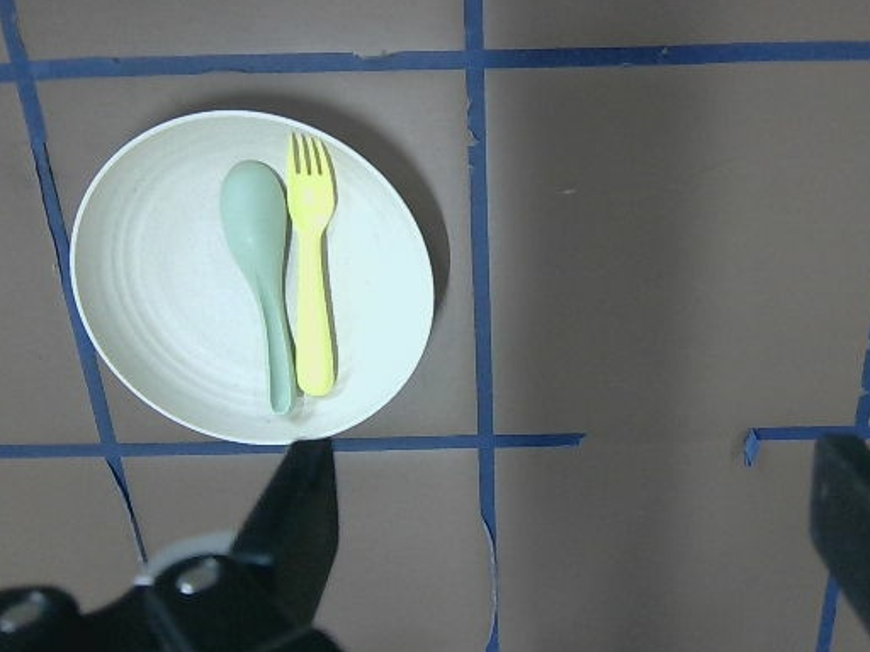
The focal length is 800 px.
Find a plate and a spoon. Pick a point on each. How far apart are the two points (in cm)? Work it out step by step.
Plate: at (167, 306), depth ≈ 46.8 cm
Spoon: at (254, 204), depth ≈ 43.6 cm
Difference across the image ≈ 8.4 cm
Depth difference = 46.8 - 43.6 = 3.2 cm
Distance = √(difference across the image² + depth difference²) = √(8.4² + 3.2²) = 9.0 cm
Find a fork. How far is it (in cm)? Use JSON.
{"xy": [310, 179], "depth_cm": 42.7}
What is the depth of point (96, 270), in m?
0.44
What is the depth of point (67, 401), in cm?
49.0
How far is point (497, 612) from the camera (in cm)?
55.4
